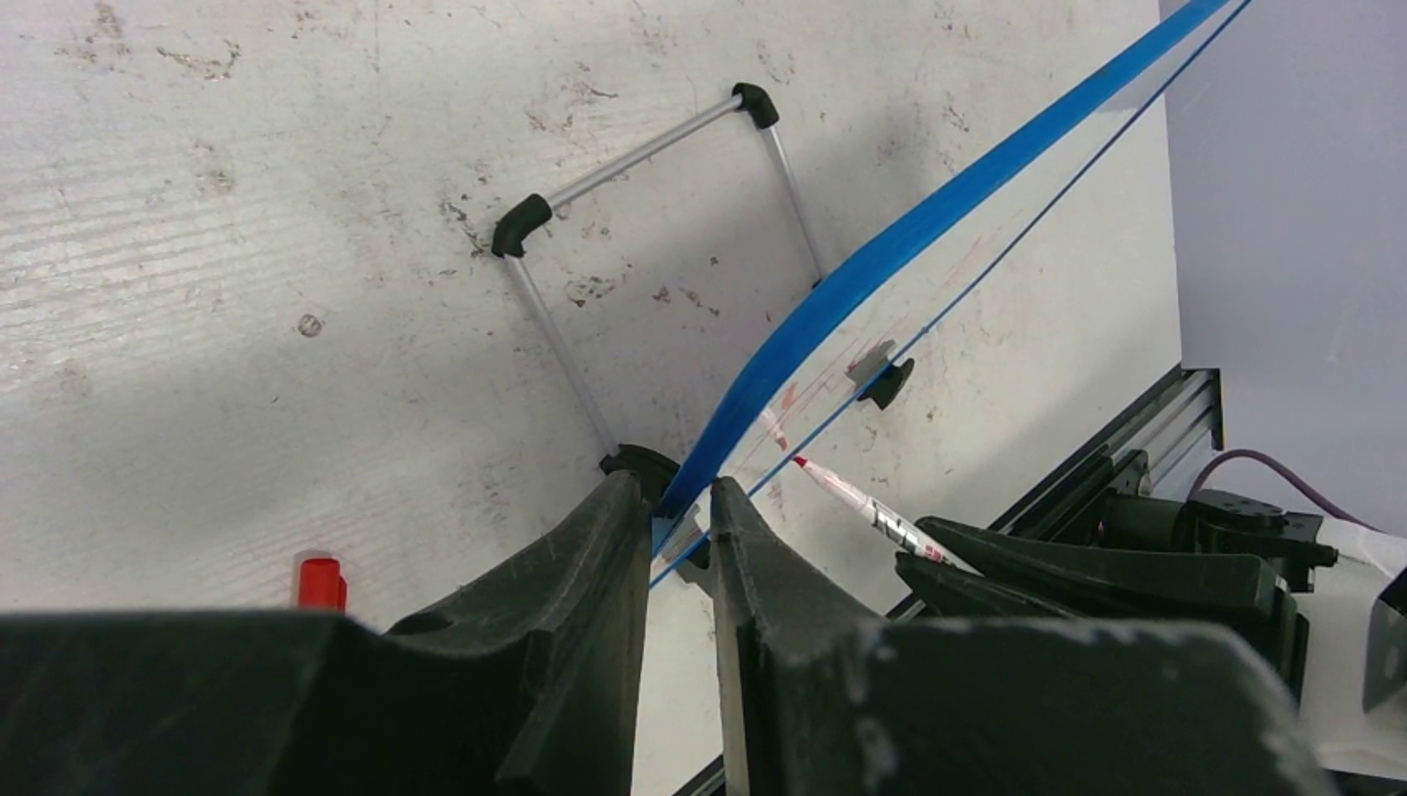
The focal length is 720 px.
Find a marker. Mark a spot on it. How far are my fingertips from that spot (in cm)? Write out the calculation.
Where the fingertips would meet: at (674, 489), depth ~ 14.9 cm
Marker: at (881, 518), depth ~ 29.5 cm
Forward = object depth - fingertip depth = 29.5 - 14.9 = 14.6 cm
Right of the fingertips ~ 8.0 cm
Down from the fingertips ~ 2.9 cm
Straight-line distance = sqrt(forward**2 + right**2 + down**2) = sqrt(14.6**2 + 8.0**2 + 2.9**2) = 16.9 cm
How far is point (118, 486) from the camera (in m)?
0.192
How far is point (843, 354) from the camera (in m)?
0.380
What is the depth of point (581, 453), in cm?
28.3
